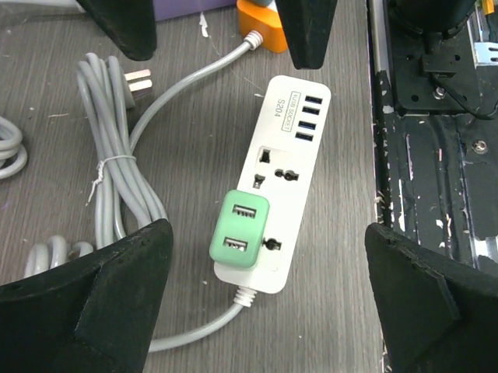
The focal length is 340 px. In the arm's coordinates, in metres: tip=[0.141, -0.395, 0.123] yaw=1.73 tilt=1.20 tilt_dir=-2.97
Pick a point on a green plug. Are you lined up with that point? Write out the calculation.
Green plug: pixel (236, 244)
Going straight down, the gripper lands at: (272, 252)
Offset right in the image ≈ -0.018 m
Offset up in the image ≈ -0.001 m
Image right, in the arm's axes = (cos(yaw), sin(yaw)) = (cos(1.73), sin(1.73)) = (-0.159, 0.987)
Image up, in the arm's axes = (-sin(yaw), cos(yaw)) = (-0.987, -0.159)
Move = offset right × image right + offset up × image up = -0.018 × (-0.159, 0.987) + (-0.001) × (-0.987, -0.159) = (0.004, -0.018) m
Target = tip + move = (0.141, -0.395) + (0.004, -0.018) = (0.145, -0.413) m
Distance to move = √(0.004² + (-0.018)²) = 0.018 m
Lined up (within 0.02 m)? 0.018 < 0.02, so yes
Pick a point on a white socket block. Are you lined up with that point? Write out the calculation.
White socket block: pixel (282, 155)
Going straight down, the gripper lands at: (272, 252)
Offset right in the image ≈ 0.007 m
Offset up in the image ≈ 0.069 m
Image right, in the arm's axes = (cos(yaw), sin(yaw)) = (cos(1.73), sin(1.73)) = (-0.159, 0.987)
Image up, in the arm's axes = (-sin(yaw), cos(yaw)) = (-0.987, -0.159)
Move = offset right × image right + offset up × image up = 0.007 × (-0.159, 0.987) + 0.069 × (-0.987, -0.159) = (-0.069, -0.004) m
Target = tip + move = (0.141, -0.395) + (-0.069, -0.004) = (0.072, -0.399) m
Distance to move = √((-0.069)² + (-0.004)²) = 0.069 m
Lined up (within 0.02 m)? 0.069 ≥ 0.02, so no
